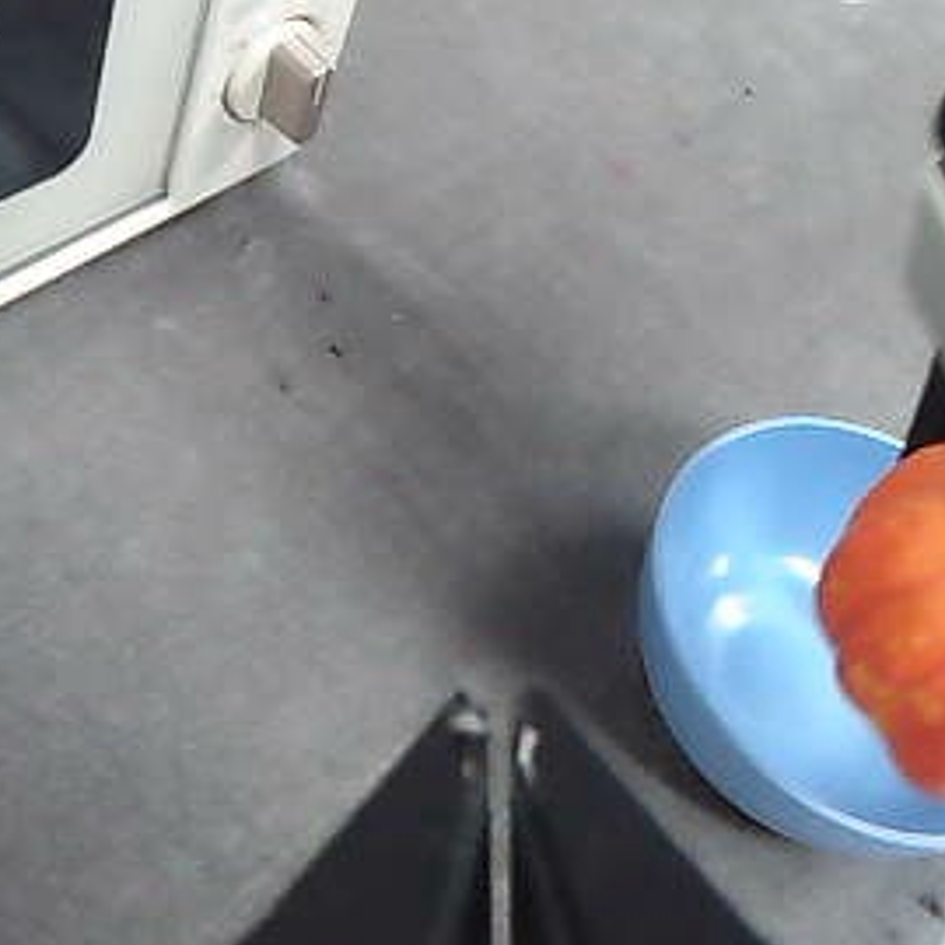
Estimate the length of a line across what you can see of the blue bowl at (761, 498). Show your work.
True size ≈ 13.0 cm
Edge pixels: (736, 432), (856, 853)
Apparent size = √((856 − 736)² + (853 − 432)²) = 438 px
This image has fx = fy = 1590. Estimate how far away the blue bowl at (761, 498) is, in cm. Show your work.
Depth = focal length × true size ÷ apparent size = 1590 × 13.0 ÷ 438 = 47.2 cm
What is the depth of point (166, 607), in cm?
44.8
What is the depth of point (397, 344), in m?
0.536
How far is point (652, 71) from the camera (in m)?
0.672
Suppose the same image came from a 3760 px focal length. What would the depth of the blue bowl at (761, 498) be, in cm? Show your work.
Depth = focal length × true size ÷ apparent size = 3760 × 13.0 ÷ 438 = 111.6 cm
